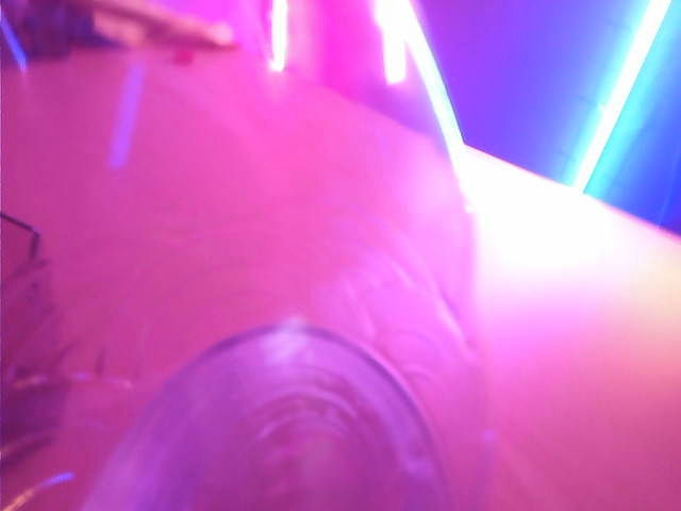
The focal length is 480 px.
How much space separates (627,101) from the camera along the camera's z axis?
1475 millimetres

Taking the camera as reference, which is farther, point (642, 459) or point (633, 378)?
point (633, 378)

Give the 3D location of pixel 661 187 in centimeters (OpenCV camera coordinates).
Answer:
(97.0, -20.4, 149.8)

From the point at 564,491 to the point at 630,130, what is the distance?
5.046ft

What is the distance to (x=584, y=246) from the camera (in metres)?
0.46

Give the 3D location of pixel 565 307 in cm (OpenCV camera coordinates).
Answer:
(17.3, 4.2, 38.4)

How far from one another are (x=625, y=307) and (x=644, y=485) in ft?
0.54

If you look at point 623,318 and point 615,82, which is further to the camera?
point 615,82

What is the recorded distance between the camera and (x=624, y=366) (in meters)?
0.34

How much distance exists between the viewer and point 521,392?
1.014 ft

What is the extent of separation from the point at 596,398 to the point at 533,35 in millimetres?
1557

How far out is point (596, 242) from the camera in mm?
470

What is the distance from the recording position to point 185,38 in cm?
82.3

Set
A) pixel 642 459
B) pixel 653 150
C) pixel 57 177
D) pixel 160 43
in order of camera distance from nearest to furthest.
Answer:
pixel 642 459
pixel 57 177
pixel 160 43
pixel 653 150

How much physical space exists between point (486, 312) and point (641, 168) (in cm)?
144.5

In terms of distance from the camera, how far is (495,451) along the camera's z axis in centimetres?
27.3

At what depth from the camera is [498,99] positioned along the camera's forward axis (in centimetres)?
173.4

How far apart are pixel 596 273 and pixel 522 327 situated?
0.12 m

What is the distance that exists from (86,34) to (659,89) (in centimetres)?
147.2

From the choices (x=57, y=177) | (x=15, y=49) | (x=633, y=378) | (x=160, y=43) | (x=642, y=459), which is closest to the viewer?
(x=642, y=459)

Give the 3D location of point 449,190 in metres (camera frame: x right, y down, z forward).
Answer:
(0.110, -0.069, 0.519)

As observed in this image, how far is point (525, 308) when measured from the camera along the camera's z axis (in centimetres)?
37.7

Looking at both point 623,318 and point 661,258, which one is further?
point 661,258
